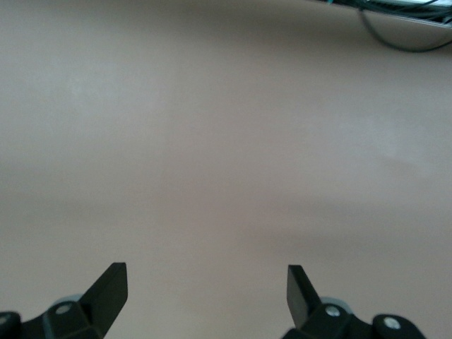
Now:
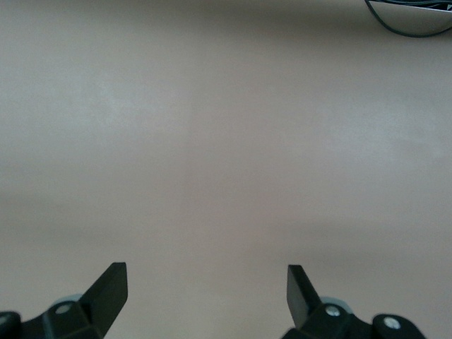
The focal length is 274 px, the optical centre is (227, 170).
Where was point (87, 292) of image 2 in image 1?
on the gripper
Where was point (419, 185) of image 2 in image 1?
[406, 206]
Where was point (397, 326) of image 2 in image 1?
on the gripper
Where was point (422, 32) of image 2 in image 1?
[417, 46]
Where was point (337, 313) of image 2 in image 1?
on the gripper
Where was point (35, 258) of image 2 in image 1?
out of view
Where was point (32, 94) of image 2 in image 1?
out of view
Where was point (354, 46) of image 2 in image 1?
[345, 59]
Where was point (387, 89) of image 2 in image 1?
[378, 106]
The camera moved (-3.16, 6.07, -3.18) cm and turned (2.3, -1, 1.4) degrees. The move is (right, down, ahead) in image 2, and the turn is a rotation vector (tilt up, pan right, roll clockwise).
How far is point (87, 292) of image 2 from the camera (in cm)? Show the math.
Match in image 1: it moves with the camera, so can't triangulate
Estimated depth ≈ 11.8 cm
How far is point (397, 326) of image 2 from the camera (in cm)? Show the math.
Match in image 1: it moves with the camera, so can't triangulate
Estimated depth ≈ 9.2 cm
